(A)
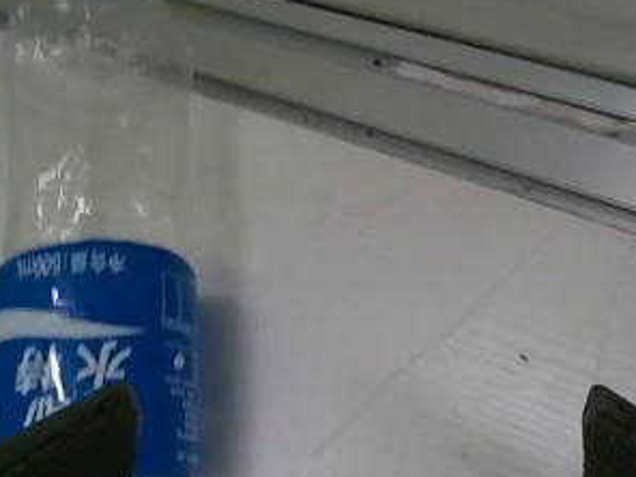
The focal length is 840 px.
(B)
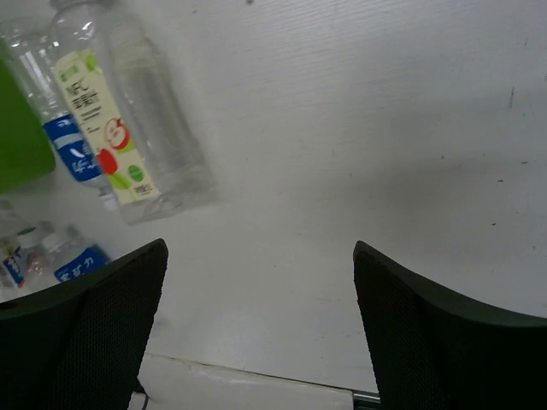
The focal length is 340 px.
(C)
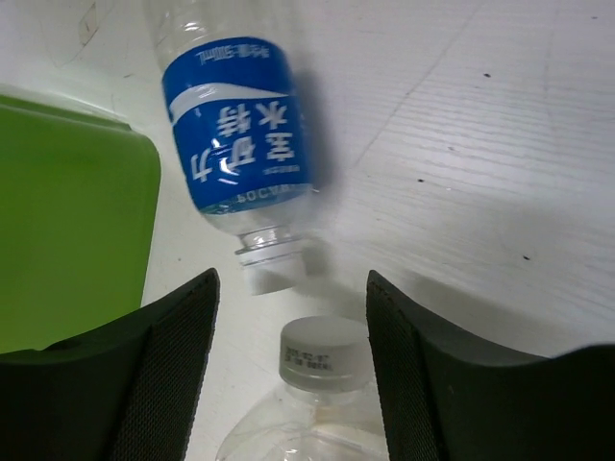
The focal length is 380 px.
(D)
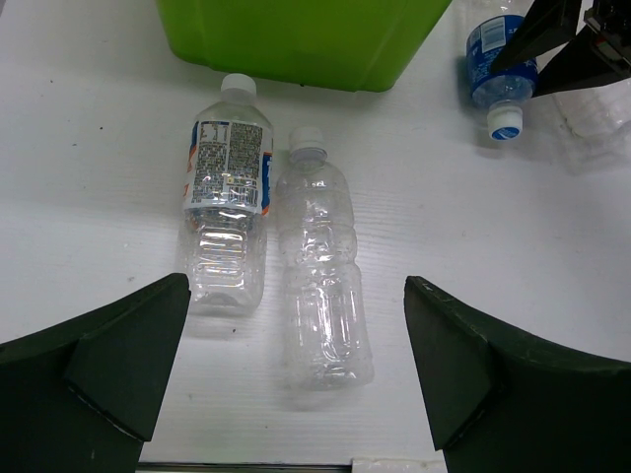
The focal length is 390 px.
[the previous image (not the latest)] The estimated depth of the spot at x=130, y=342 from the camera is 0.079 metres.
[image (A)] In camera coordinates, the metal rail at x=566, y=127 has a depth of 0.271 metres.
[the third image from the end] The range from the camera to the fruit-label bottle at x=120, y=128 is 0.297 metres.
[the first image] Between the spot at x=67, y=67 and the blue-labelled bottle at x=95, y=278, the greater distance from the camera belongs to the spot at x=67, y=67.
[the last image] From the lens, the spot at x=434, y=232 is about 0.368 metres away.
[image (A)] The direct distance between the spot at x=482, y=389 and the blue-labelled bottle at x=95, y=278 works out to 0.114 metres.
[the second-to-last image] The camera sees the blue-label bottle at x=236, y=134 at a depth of 0.159 metres.
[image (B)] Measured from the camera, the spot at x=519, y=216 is 0.296 metres away.
